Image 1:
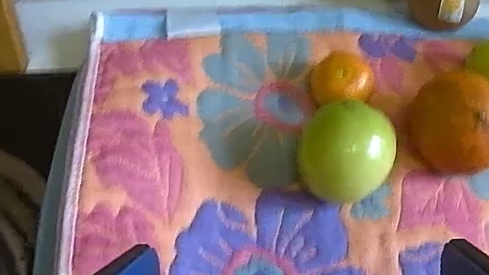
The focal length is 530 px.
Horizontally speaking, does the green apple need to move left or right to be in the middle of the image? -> left
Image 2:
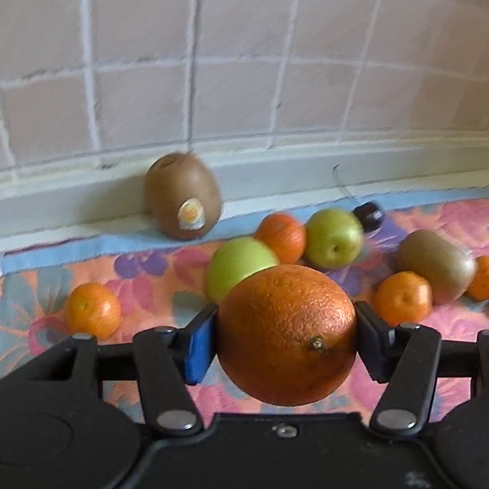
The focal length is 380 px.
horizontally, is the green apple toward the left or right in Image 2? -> right
